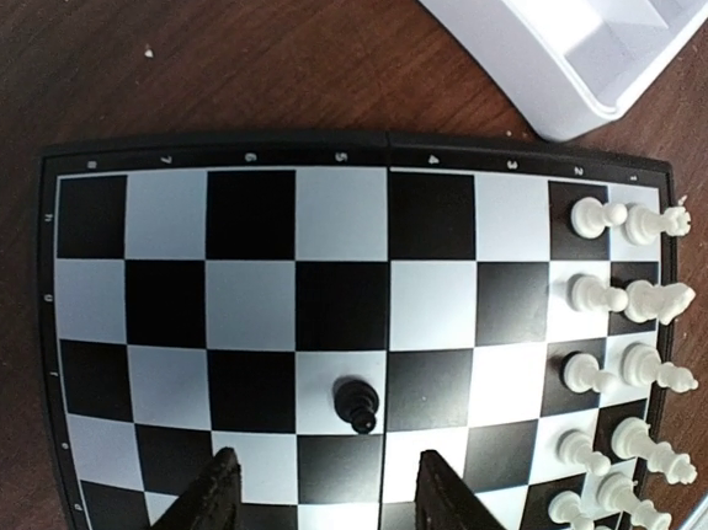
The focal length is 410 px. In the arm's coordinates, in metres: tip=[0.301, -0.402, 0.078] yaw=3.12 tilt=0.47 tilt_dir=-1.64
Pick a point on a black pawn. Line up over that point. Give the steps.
Black pawn: pixel (356, 400)
Going straight down, the gripper lands at: (325, 409)
Error right in the image ≈ 0.010 m
Error up in the image ≈ 0.007 m
Image right, in the arm's axes = (cos(yaw), sin(yaw)) = (cos(3.12), sin(3.12)) = (-1.000, 0.022)
Image up, in the arm's axes = (-sin(yaw), cos(yaw)) = (-0.022, -1.000)
Move = error right × image right + error up × image up = 0.010 × (-1.000, 0.022) + 0.007 × (-0.022, -1.000) = (-0.010, -0.007) m
Target = tip + move = (0.301, -0.402) + (-0.010, -0.007) = (0.291, -0.409) m
Distance to move = √((-0.010)² + (-0.007)²) = 0.012 m
Lined up before moving (within 0.02 m)? 0.012 < 0.02, so yes
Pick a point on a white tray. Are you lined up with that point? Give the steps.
White tray: pixel (575, 28)
Going straight down, the gripper lands at: (325, 409)
Error right in the image ≈ 0.122 m
Error up in the image ≈ 0.168 m
Image right, in the arm's axes = (cos(yaw), sin(yaw)) = (cos(3.12), sin(3.12)) = (-1.000, 0.022)
Image up, in the arm's axes = (-sin(yaw), cos(yaw)) = (-0.022, -1.000)
Move = error right × image right + error up × image up = 0.122 × (-1.000, 0.022) + 0.168 × (-0.022, -1.000) = (-0.126, -0.165) m
Target = tip + move = (0.301, -0.402) + (-0.126, -0.165) = (0.175, -0.567) m
Distance to move = √((-0.126)² + (-0.165)²) = 0.208 m
Lined up (within 0.02 m)? 0.208 ≥ 0.02, so no
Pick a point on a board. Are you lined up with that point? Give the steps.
Board: pixel (224, 274)
Going straight down, the gripper lands at: (325, 409)
Error right in the image ≈ -0.035 m
Error up in the image ≈ 0.047 m
Image right, in the arm's axes = (cos(yaw), sin(yaw)) = (cos(3.12), sin(3.12)) = (-1.000, 0.022)
Image up, in the arm's axes = (-sin(yaw), cos(yaw)) = (-0.022, -1.000)
Move = error right × image right + error up × image up = -0.035 × (-1.000, 0.022) + 0.047 × (-0.022, -1.000) = (0.034, -0.048) m
Target = tip + move = (0.301, -0.402) + (0.034, -0.048) = (0.335, -0.450) m
Distance to move = √(0.034² + (-0.048)²) = 0.059 m
Lined up (within 0.02 m)? 0.059 ≥ 0.02, so no
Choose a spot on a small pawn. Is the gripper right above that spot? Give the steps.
Small pawn: pixel (591, 218)
Going straight down, the gripper lands at: (325, 409)
Error right in the image ≈ 0.101 m
Error up in the image ≈ 0.069 m
Image right, in the arm's axes = (cos(yaw), sin(yaw)) = (cos(3.12), sin(3.12)) = (-1.000, 0.022)
Image up, in the arm's axes = (-sin(yaw), cos(yaw)) = (-0.022, -1.000)
Move = error right × image right + error up × image up = 0.101 × (-1.000, 0.022) + 0.069 × (-0.022, -1.000) = (-0.103, -0.067) m
Target = tip + move = (0.301, -0.402) + (-0.103, -0.067) = (0.198, -0.469) m
Distance to move = √((-0.103)² + (-0.067)²) = 0.123 m
Lined up (within 0.02 m)? 0.123 ≥ 0.02, so no
